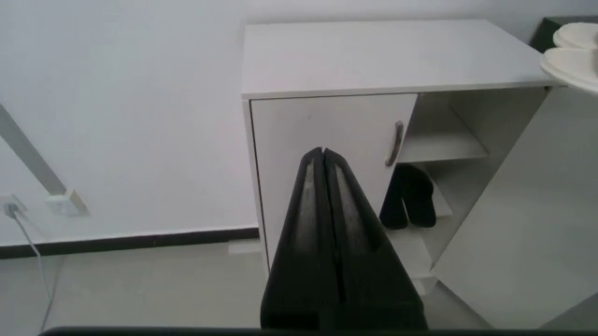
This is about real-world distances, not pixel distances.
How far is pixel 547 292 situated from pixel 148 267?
3.543 feet

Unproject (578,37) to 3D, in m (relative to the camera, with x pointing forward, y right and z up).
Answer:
(0.318, 0.294, 0.140)

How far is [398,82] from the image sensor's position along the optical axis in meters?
0.40

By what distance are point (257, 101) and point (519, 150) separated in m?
0.48

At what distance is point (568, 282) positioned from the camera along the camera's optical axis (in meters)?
0.56

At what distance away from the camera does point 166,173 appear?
83.6 cm

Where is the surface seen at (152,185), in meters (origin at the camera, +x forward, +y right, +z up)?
(0.863, -0.409, -0.038)

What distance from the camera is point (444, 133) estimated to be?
0.68m

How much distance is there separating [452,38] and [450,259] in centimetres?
54.1

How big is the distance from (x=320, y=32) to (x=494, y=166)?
0.43 metres

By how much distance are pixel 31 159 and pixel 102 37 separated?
0.40 metres

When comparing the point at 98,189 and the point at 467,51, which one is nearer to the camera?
the point at 467,51

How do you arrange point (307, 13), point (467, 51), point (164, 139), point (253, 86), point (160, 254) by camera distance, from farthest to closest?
point (160, 254) > point (164, 139) > point (307, 13) > point (467, 51) > point (253, 86)

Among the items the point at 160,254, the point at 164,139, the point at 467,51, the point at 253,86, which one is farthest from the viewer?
the point at 160,254

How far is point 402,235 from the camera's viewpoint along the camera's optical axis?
0.96 meters

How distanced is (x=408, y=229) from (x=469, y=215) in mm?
306

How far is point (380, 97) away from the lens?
1.343ft

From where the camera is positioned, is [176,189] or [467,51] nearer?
[467,51]

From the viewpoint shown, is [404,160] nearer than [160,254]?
Yes

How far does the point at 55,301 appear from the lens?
0.95 meters

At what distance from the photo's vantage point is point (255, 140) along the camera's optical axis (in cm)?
42.5

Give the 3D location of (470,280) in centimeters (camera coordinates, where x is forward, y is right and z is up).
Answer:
(76.8, 43.6, -27.4)

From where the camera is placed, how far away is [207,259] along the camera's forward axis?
103.6 cm
